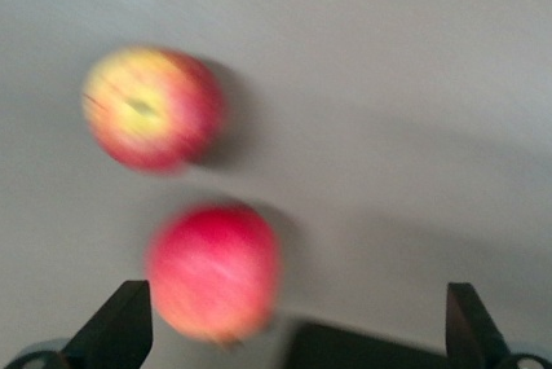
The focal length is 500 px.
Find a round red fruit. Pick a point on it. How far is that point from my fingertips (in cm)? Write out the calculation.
Where the fingertips would meet: pixel (298, 309), depth ≈ 16.4 cm
Round red fruit: pixel (213, 269), depth ≈ 27.2 cm
Forward = object depth − fingertip depth = 27.2 − 16.4 = 10.8 cm
Right of the fingertips ≈ -5.3 cm
Down from the fingertips ≈ 1.9 cm
Straight-line distance = √(forward² + right² + down²) = √(10.8² + (-5.3)² + 1.9²) = 12.2 cm
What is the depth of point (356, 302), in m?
0.34
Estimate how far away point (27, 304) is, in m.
0.35
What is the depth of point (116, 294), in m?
0.14
